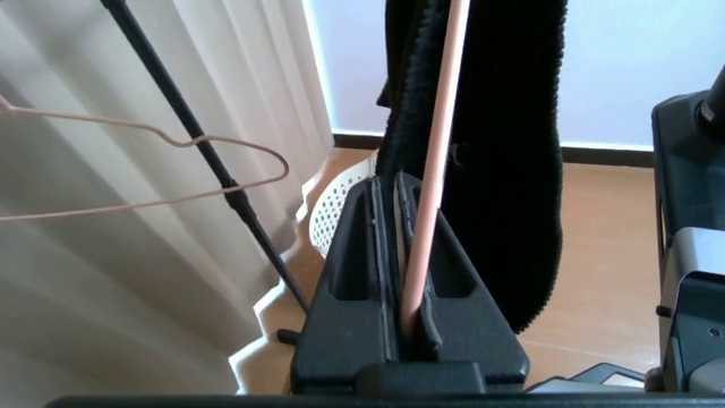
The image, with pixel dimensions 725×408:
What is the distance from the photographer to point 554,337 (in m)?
1.14

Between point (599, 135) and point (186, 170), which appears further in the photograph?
point (599, 135)

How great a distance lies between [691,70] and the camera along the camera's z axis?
3.786 feet

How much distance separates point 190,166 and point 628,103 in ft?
4.72

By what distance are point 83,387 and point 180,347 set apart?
0.22m

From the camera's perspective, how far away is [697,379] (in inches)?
11.44

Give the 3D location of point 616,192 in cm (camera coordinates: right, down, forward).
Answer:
(100.8, -4.0, 142.8)

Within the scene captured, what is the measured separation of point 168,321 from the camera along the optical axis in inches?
32.25

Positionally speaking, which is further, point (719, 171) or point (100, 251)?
point (100, 251)

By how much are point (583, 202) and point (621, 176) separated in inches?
8.24

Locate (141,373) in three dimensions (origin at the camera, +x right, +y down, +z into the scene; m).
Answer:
(-0.466, 0.365, 0.773)

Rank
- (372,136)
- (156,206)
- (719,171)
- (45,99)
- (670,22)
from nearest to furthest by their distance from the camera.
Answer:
(719,171)
(45,99)
(156,206)
(670,22)
(372,136)

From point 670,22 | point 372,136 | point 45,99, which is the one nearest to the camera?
point 45,99

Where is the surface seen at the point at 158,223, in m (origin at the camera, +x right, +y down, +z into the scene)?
(-0.412, 0.044, 0.747)

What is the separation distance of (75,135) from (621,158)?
1.73 metres

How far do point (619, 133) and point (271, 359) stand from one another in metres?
1.51

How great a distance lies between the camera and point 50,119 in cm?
53.3

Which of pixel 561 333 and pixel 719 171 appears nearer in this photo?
pixel 719 171

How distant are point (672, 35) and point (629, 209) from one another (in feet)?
1.96

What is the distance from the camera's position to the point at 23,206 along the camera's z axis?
0.52m

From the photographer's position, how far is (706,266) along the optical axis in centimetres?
31.8

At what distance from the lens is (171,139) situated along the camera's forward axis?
28.87 inches

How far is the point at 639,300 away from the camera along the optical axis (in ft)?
3.77
